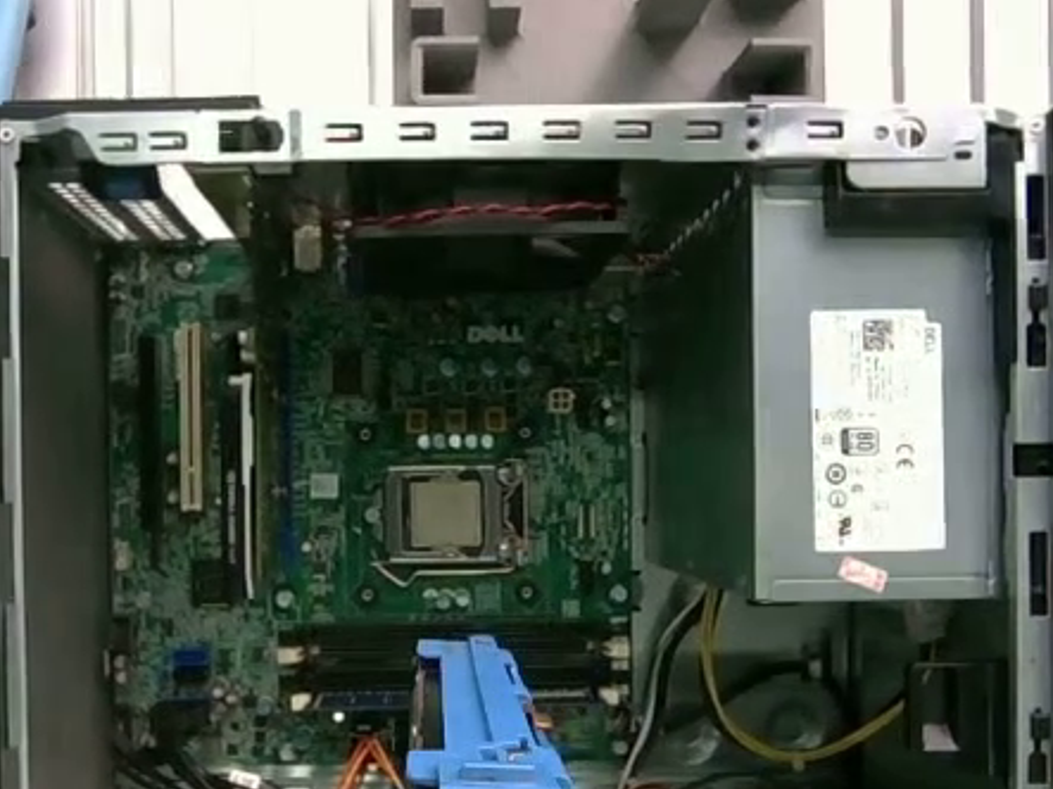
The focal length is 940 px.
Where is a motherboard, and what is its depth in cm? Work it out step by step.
Pixel: (357, 471)
Edges: (112, 505), (630, 496)
Size in pixels = sqrt((630 - 112)^2 + (505 - 496)^2) = 518 px
True size ≈ 24.2 cm
Depth = focal length * true size / size in pixels = 940 * 24.2 / 518 = 43.9 cm
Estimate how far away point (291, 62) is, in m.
0.452
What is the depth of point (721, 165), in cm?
29.4
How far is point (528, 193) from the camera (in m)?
0.298
